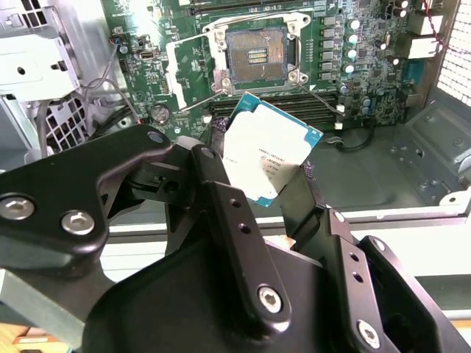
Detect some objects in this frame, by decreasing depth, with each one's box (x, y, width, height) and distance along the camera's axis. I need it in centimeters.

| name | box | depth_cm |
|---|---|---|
| black cable | [89, 106, 43, 34] | 34.5 |
| black RAM slot | [303, 118, 32, 13] | 33.3 |
| black cable | [335, 118, 41, 35] | 31.6 |
| green motherboard | [102, 0, 307, 139] | 30.1 |
| metal CPU socket | [226, 27, 61, 57] | 29.0 |

